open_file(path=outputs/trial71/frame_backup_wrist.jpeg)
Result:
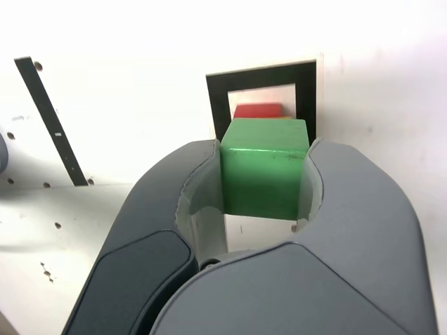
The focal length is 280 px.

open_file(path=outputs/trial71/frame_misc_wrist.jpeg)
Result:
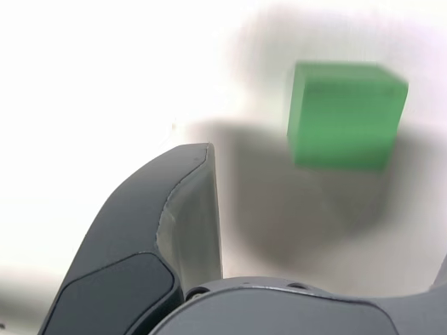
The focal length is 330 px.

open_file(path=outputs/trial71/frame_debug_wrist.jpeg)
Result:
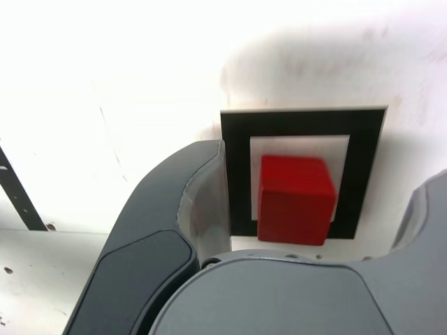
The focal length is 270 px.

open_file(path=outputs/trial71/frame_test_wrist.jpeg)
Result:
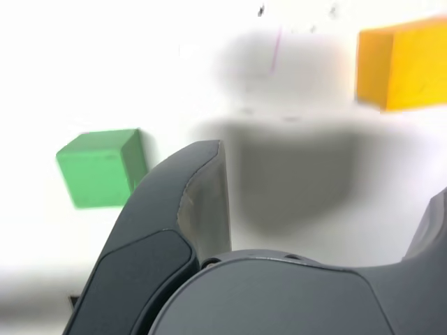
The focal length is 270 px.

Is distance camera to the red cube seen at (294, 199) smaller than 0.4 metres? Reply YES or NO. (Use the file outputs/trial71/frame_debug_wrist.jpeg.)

YES

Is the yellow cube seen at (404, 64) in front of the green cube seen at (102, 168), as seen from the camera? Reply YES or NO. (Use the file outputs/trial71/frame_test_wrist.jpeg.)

YES

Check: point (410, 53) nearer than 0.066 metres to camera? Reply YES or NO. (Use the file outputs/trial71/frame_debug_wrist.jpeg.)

NO

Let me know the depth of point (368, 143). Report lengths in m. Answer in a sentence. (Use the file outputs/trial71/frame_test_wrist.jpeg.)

From where the picture was taken, point (368, 143) is about 0.197 metres away.

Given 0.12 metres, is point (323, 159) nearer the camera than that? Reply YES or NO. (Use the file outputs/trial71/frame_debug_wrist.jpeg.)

NO

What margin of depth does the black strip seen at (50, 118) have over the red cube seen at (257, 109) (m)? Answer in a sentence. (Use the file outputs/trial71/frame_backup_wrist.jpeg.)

The difference in camera distance, the black strip seen at (50, 118) minus the red cube seen at (257, 109), is 0.045 metres.

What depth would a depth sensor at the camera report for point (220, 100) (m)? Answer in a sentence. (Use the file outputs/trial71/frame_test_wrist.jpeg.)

The distance between the camera and point (220, 100) comes out to 0.183 metres.

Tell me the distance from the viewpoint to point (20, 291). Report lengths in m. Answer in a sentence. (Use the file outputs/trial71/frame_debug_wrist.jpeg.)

The estimated depth of point (20, 291) from the camera is 0.311 metres.

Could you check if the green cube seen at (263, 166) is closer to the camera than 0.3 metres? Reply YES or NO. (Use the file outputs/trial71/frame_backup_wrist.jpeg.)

YES

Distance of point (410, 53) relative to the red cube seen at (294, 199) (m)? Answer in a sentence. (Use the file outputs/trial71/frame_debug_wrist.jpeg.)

A straight line from the red cube seen at (294, 199) to point (410, 53) would be 0.097 metres long.

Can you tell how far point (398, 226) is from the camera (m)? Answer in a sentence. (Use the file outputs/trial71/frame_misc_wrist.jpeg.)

The estimated depth of point (398, 226) from the camera is 0.208 metres.

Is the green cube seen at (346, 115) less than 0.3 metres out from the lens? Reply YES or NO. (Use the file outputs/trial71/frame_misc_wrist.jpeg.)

YES

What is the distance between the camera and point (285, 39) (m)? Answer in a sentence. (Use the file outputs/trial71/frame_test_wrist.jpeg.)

Point (285, 39) has a depth from the camera of 0.165 metres.

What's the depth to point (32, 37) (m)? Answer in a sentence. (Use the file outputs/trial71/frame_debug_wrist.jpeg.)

The range from the camera to point (32, 37) is 0.160 metres.

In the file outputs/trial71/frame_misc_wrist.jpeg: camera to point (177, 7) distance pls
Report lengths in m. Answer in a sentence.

The z-distance from the camera to point (177, 7) is 0.162 metres.

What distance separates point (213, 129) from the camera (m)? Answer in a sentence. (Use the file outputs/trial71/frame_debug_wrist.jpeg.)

Point (213, 129) has a depth from the camera of 0.176 metres.

